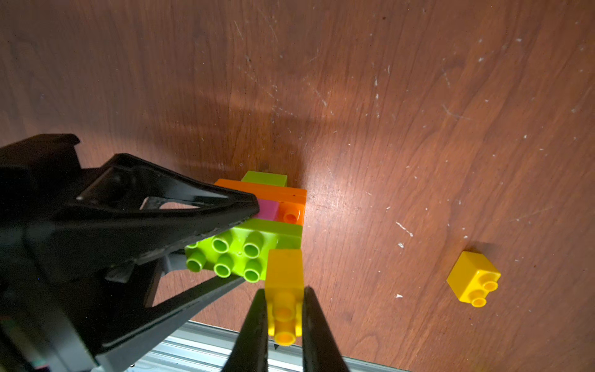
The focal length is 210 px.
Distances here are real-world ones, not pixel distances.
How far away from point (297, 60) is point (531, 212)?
190mm

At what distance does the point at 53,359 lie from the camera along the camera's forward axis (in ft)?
0.30

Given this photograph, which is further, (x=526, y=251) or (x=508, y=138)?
(x=526, y=251)

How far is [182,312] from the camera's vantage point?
12.3 centimetres

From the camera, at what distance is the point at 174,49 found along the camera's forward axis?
0.14 metres

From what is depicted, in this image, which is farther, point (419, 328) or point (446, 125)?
point (419, 328)

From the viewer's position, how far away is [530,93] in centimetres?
12.0

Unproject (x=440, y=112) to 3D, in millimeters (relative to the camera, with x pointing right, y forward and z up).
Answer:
(96, 131, 41)

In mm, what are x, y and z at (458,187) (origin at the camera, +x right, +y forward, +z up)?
(121, 148, -3)

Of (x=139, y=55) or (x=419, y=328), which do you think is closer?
(x=139, y=55)

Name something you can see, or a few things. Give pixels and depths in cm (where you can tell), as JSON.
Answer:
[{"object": "green block", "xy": [257, 231], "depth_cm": 11.6}, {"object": "yellow brick", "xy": [285, 267]}, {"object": "bench", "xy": [402, 112], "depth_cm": 13.4}]

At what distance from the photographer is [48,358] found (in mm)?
92

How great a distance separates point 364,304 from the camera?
8.19 inches

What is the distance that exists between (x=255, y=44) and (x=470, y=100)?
13.5 cm

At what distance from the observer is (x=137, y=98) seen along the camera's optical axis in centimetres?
15.7

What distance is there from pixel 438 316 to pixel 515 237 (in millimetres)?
95

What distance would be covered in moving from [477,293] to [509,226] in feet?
0.17

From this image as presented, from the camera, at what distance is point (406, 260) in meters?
0.18
